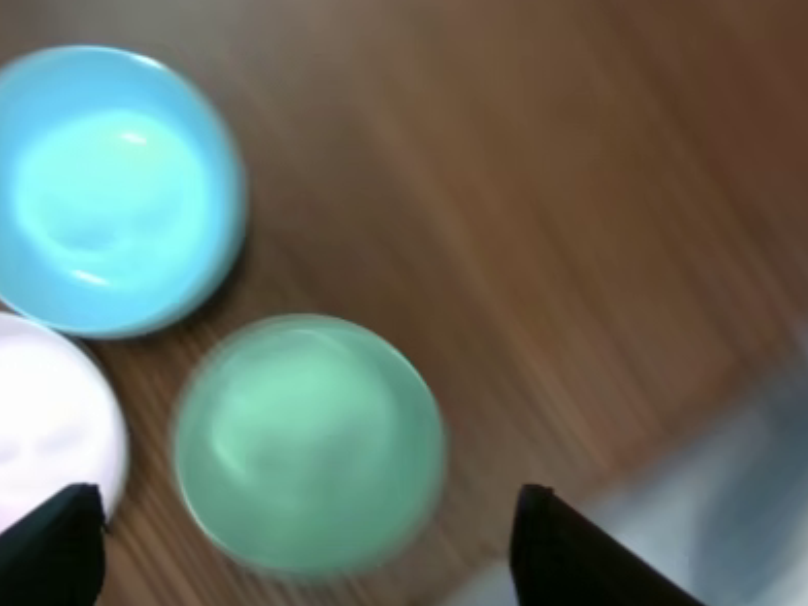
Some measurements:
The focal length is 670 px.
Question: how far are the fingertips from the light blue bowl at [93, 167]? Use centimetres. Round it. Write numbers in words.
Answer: twenty-six centimetres

